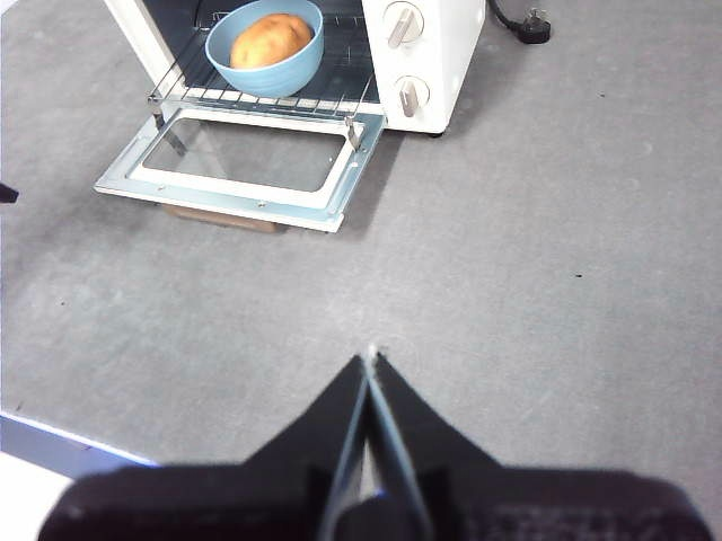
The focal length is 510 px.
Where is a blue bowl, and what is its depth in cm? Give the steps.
Location: (280, 79)
Edge pixels: (205, 49), (323, 49)
Size in pixels = 323 - 205 = 118 px
Actual size ≈ 11.5 cm
Distance = focal length × actual size / size in pixels = 510 × 11.5 / 118 = 49.7 cm
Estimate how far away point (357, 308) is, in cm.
47.7
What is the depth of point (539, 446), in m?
0.387
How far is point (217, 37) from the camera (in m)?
0.517
